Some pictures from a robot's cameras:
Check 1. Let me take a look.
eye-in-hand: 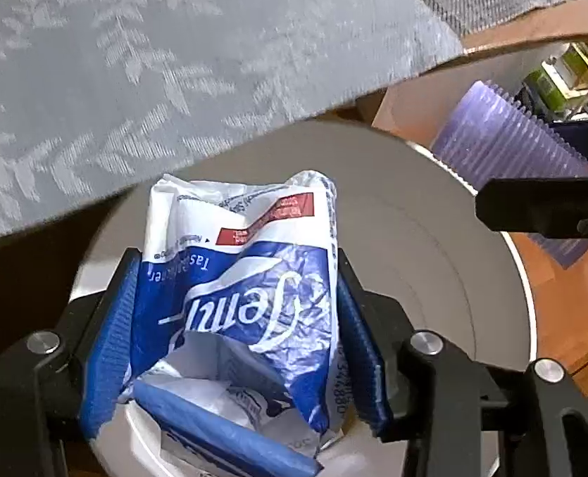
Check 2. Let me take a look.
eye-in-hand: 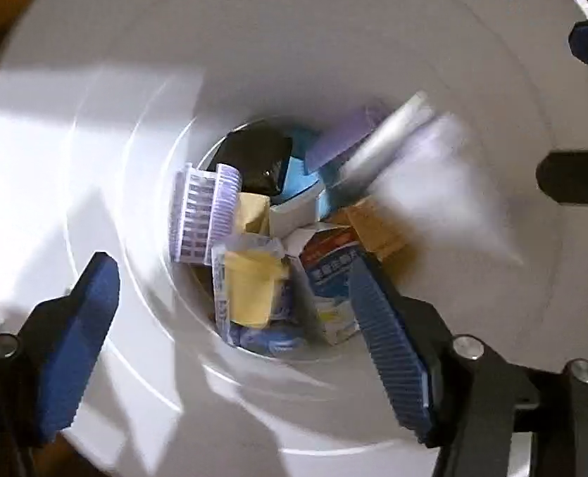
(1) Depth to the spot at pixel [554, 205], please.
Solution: From the look of it, the spot at pixel [554, 205] is 207 millimetres from the camera.
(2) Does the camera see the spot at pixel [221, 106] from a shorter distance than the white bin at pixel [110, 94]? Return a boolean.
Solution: false
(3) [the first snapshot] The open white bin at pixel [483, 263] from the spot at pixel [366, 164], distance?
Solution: The distance separating the open white bin at pixel [483, 263] and the spot at pixel [366, 164] is roughly 110 millimetres.
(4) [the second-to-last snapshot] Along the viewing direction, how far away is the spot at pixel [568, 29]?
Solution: Seen from the camera, the spot at pixel [568, 29] lies at a depth of 220 millimetres.
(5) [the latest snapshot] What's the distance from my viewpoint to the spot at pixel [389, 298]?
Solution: The estimated depth of the spot at pixel [389, 298] from the camera is 102 millimetres.
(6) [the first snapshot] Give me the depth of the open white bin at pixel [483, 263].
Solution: The range from the camera to the open white bin at pixel [483, 263] is 282 millimetres.
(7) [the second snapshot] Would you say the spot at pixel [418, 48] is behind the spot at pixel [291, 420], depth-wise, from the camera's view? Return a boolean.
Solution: true
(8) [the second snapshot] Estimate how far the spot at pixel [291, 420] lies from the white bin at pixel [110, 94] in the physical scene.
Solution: The 3D distance between the white bin at pixel [110, 94] and the spot at pixel [291, 420] comes to 175 millimetres.
